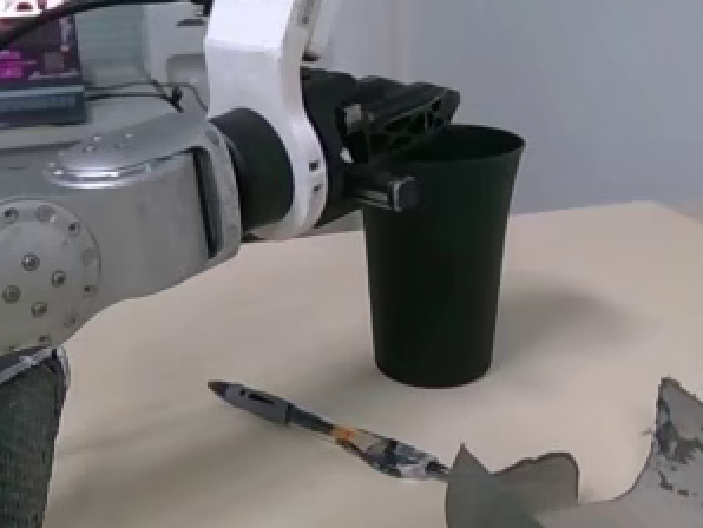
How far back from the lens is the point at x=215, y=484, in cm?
40.2
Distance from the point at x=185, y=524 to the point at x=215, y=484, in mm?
31
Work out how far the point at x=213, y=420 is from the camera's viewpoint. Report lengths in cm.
45.6
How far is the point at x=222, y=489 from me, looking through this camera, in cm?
39.8
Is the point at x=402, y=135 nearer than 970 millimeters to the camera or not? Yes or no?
Yes.
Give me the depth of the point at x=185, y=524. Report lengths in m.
0.374
